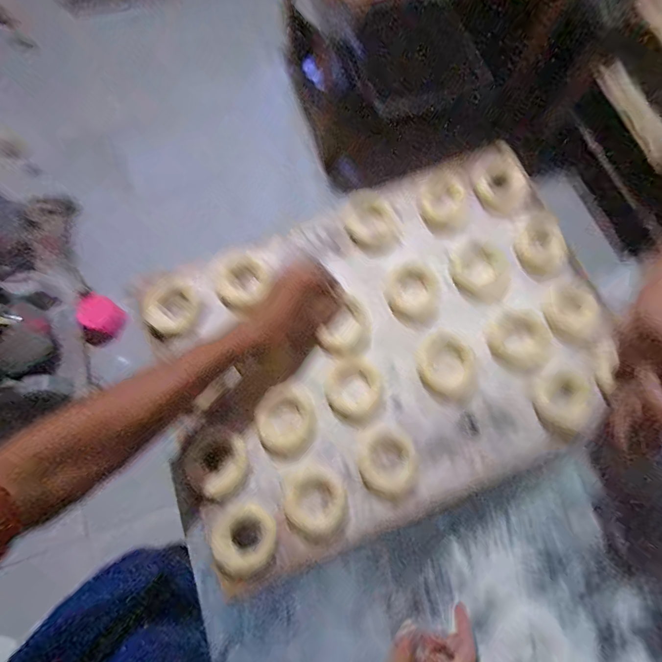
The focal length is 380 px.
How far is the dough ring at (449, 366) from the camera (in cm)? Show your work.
Endpoints: (445, 332), (445, 399)
True span ≈ 8.6 cm
Span in the image = 399 − 332 = 67 px
Distance = focal length × true span / span in the image = 380 × 8.6 / 67 = 48.8 cm
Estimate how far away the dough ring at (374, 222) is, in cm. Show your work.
Endpoints: (371, 190), (371, 253)
True span ≈ 8.9 cm
Span in the image = 253 − 190 = 63 px
Distance = focal length × true span / span in the image = 380 × 8.9 / 63 = 53.7 cm
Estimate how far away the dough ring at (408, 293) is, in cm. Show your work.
Endpoints: (411, 262), (411, 323)
True span ≈ 8.4 cm
Span in the image = 323 − 262 = 61 px
Distance = focal length × true span / span in the image = 380 × 8.4 / 61 = 52.3 cm
